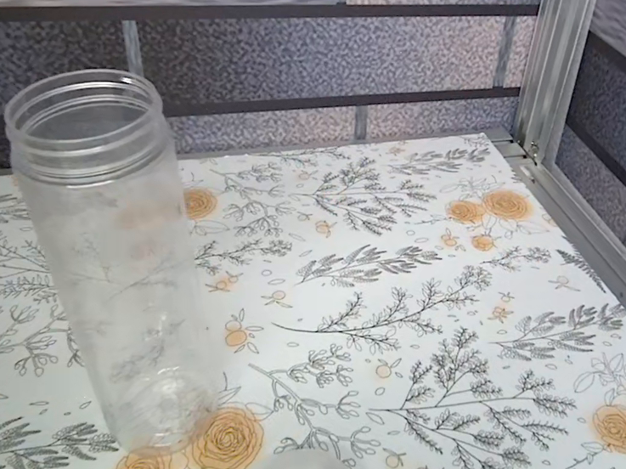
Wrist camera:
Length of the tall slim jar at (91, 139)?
about 180 millimetres
